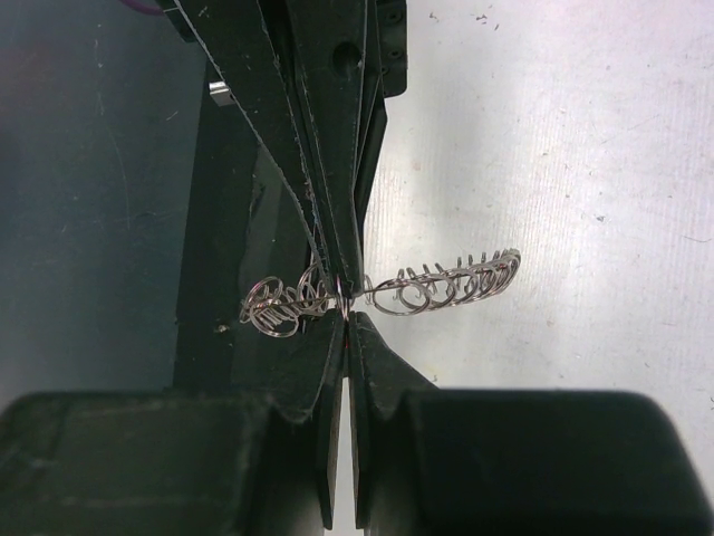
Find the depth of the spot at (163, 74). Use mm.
461
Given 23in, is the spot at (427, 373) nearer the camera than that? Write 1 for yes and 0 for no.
1
